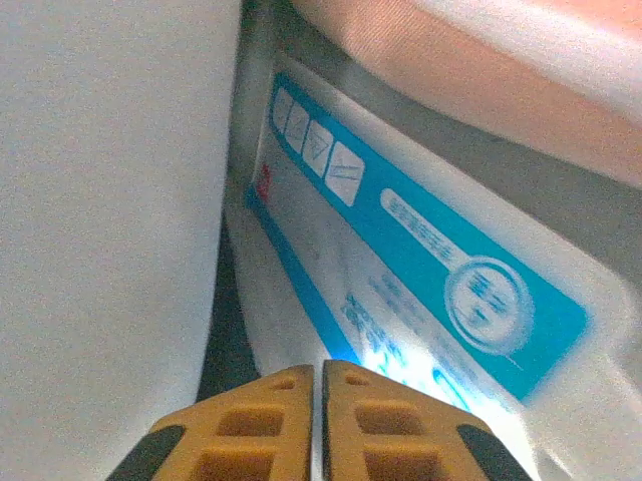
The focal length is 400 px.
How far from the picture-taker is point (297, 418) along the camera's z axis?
0.07 m

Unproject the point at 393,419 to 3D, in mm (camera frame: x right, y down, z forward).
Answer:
(14, 33, 72)

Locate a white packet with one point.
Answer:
(422,271)

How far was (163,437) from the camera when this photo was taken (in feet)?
0.20

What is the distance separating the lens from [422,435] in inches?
2.44

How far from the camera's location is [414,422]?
68 millimetres

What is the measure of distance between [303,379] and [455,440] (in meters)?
0.03

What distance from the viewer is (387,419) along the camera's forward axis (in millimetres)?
73

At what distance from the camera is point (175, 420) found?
6.6 centimetres

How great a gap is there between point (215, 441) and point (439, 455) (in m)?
0.03

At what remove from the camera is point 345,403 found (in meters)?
0.07

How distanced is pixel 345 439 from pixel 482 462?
1.9 centimetres

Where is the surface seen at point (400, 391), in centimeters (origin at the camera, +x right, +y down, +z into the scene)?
(1.6, 2.9, 7.5)

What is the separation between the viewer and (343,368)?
8.6 cm
